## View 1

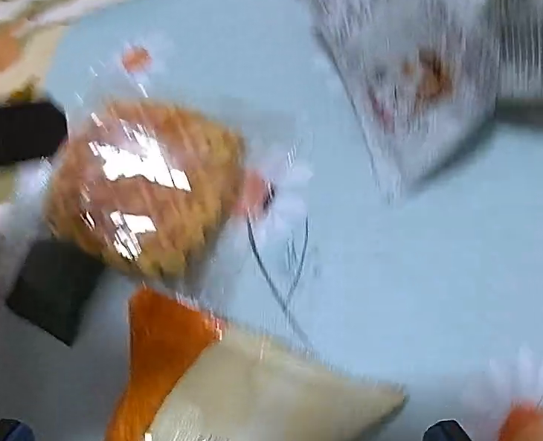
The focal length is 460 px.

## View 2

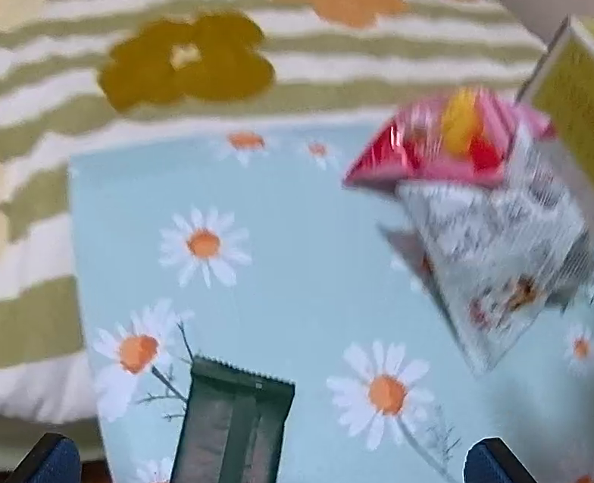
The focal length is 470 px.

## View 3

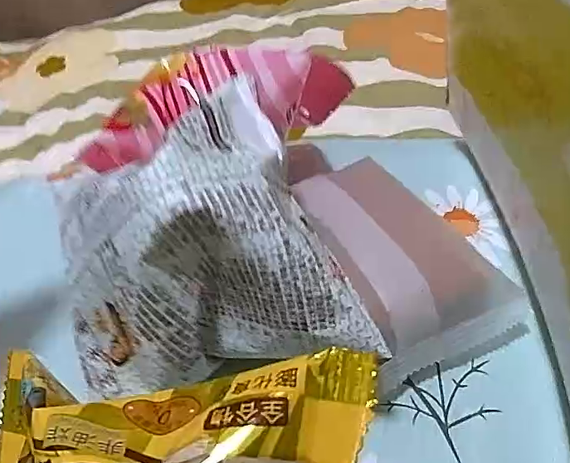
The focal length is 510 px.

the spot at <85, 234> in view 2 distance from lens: 0.25 m
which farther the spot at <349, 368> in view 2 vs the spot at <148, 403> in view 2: The spot at <349, 368> in view 2
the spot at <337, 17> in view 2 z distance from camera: 0.80 m
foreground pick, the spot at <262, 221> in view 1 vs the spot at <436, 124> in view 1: The spot at <436, 124> in view 1
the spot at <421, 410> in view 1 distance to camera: 0.15 m
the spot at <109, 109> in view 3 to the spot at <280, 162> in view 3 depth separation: 0.61 m
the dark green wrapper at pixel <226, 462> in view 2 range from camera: 0.20 m
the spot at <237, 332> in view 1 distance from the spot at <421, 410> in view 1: 0.07 m
